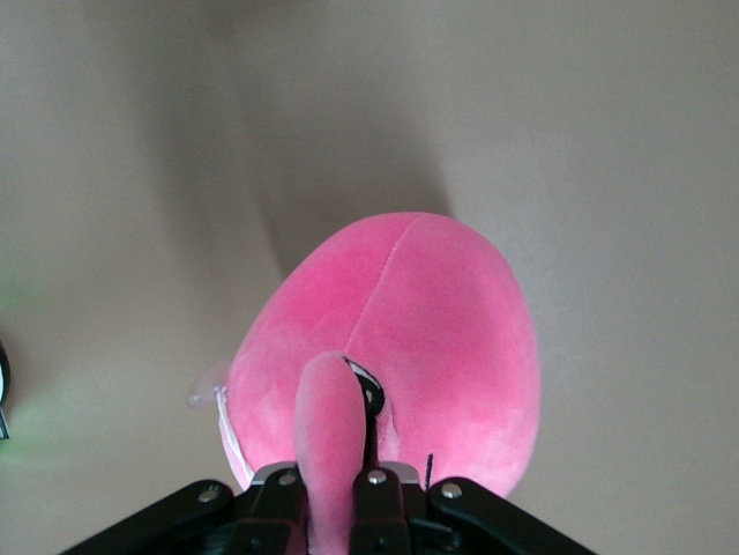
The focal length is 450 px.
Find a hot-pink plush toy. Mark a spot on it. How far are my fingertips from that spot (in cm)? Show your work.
Where the fingertips would meet: at (342, 442), depth ≈ 16.4 cm
Hot-pink plush toy: at (407, 295), depth ≈ 19.7 cm
Forward = object depth - fingertip depth = 19.7 - 16.4 = 3.3 cm
Right of the fingertips ≈ 2.6 cm
Down from the fingertips ≈ -5.3 cm
Distance = √(forward² + right² + down²) = √(3.3² + 2.6² + (-5.3)²) = 6.8 cm
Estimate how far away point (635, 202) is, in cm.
39.7
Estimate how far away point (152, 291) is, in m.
0.494
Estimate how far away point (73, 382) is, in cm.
53.0
